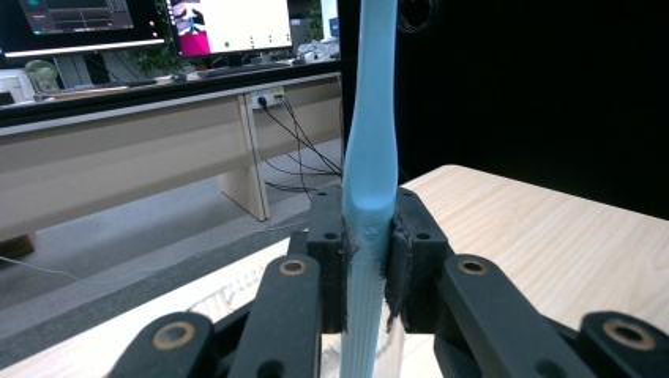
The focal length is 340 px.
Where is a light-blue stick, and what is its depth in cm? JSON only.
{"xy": [370, 164], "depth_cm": 8.0}
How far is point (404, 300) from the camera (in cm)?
7.7
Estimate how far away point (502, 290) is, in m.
0.062
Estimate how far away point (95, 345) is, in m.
0.334
